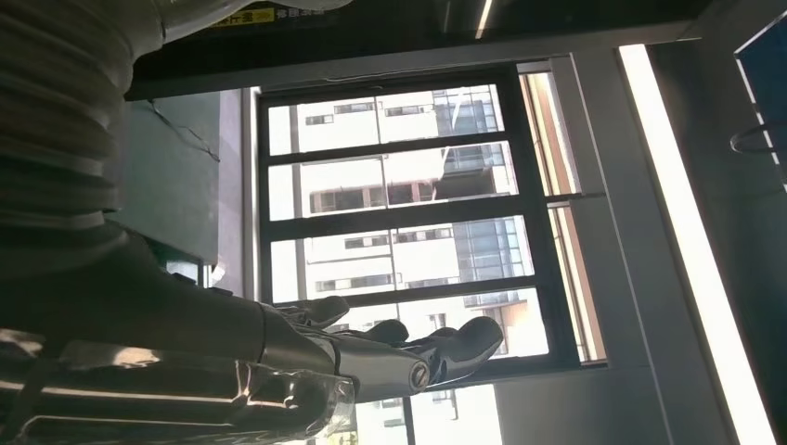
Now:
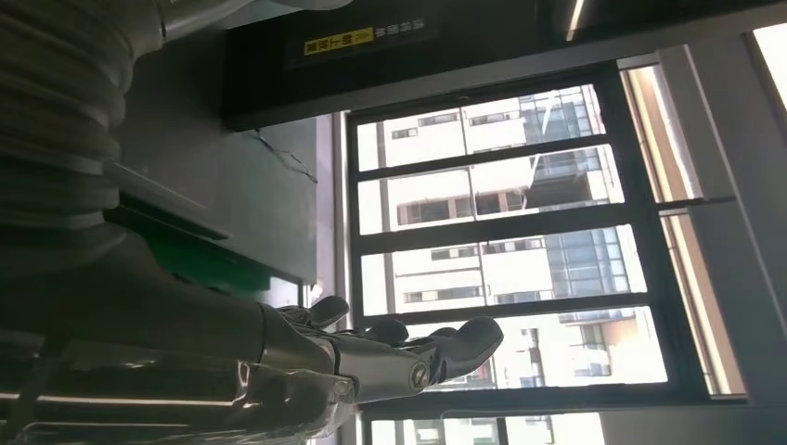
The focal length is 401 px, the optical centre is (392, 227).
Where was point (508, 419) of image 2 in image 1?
[413, 398]
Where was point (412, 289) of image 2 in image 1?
[325, 278]
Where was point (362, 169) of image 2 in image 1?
[273, 153]
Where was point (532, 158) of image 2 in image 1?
[442, 151]
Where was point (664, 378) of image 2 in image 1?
[546, 351]
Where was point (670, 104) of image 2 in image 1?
[560, 109]
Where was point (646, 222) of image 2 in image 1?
[536, 214]
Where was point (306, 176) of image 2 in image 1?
[208, 154]
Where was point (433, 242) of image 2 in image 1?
[346, 229]
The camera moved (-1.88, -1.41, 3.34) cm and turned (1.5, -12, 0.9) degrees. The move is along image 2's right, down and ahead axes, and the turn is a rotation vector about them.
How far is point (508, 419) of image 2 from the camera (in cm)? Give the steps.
Match in image 1: (413, 398)
Lens distortion: small
Without the rotation = (413, 398) rotated by (-1.5, 12, -0.9) degrees = (503, 416)
Disparity in x = 503 - 508 = -5 px, too small to triangulate
Depth ≈ 208.0 cm
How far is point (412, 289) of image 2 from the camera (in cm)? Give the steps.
Match in image 1: (325, 278)
Lens distortion: small
Without the rotation = (325, 278) rotated by (-1.5, 12, -0.9) degrees = (410, 288)
Disparity in x = 410 - 412 = -2 px, too small to triangulate
Depth ≈ 256.3 cm
